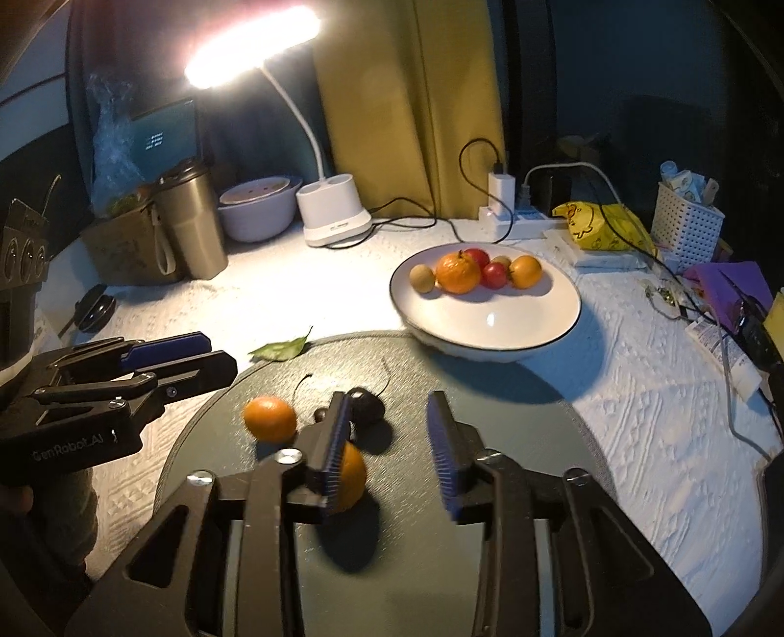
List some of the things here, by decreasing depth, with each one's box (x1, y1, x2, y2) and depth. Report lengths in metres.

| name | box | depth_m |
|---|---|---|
| white bowl | [218, 177, 302, 243] | 0.403 |
| white power strip | [479, 207, 567, 241] | 0.381 |
| yellow plastic package | [553, 201, 658, 256] | 0.308 |
| red tomato | [464, 248, 490, 270] | 0.304 |
| red tomato | [481, 263, 508, 290] | 0.281 |
| orange fruit | [509, 255, 542, 290] | 0.276 |
| orange fruit | [436, 251, 482, 295] | 0.273 |
| green leaf | [248, 327, 313, 363] | 0.258 |
| white bowl | [390, 244, 582, 363] | 0.254 |
| dark cherry | [347, 387, 386, 426] | 0.184 |
| orange fruit | [243, 395, 297, 443] | 0.174 |
| orange fruit | [336, 442, 367, 513] | 0.138 |
| round gray placemat | [155, 332, 615, 637] | 0.124 |

